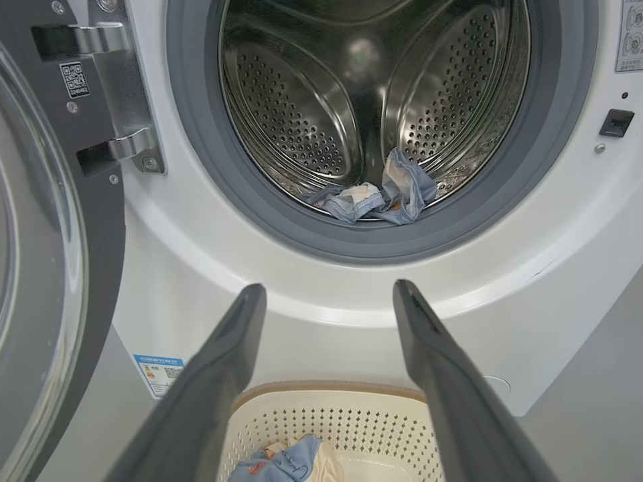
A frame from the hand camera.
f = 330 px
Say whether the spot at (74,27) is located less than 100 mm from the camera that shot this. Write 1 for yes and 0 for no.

0

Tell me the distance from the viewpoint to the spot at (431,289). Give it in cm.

35.8

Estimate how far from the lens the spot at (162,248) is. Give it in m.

0.322

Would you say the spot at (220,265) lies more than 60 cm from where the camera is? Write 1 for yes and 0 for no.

0

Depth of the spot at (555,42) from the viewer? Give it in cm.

22.2

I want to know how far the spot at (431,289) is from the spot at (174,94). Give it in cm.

30.5

